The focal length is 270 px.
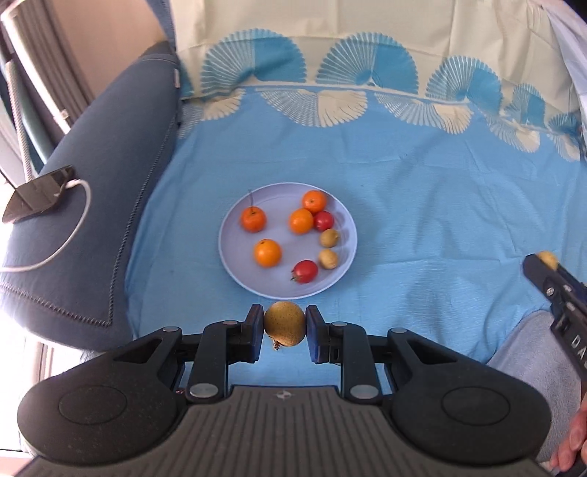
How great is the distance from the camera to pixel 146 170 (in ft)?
1.42

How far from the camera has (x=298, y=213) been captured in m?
0.38

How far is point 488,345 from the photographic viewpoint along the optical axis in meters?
0.29

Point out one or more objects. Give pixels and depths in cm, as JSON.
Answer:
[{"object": "small tan round fruit", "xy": [284, 327], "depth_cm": 12.7}, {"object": "pale plate", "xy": [235, 264], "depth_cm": 36.4}, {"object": "blue fan-patterned cloth", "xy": [422, 206], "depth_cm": 41.3}, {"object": "dark blue armrest", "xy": [96, 190], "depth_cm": 31.1}]

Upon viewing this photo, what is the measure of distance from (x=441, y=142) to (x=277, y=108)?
360mm

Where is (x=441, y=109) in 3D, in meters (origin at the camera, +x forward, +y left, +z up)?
(0.516, -0.369, 0.324)

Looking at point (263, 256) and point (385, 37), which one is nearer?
point (263, 256)

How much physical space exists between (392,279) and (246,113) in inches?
17.27

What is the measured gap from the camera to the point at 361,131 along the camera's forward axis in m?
0.51

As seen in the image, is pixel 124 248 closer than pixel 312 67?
Yes

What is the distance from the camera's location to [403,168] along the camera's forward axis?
0.45m

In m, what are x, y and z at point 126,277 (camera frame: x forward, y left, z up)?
(0.366, 0.245, -0.049)

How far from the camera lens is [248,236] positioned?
394 millimetres

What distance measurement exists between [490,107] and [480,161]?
272 mm

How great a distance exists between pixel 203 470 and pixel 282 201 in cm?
40.1

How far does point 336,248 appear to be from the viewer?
0.38 meters

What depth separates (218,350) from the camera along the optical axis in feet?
0.26

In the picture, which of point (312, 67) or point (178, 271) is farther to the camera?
point (312, 67)
